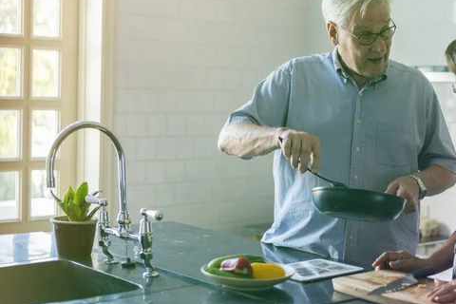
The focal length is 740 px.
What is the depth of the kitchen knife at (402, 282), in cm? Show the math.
Opposite edges: (368, 294), (434, 268)
Physical size across the line of sight ≈ 19.8 cm
Size in pixels = √((434 - 368)² + (294 - 268)²) = 71 px
Distance from the camera = focal length · physical size / size in pixels = 740 · 19.8 / 71 = 206.4 cm
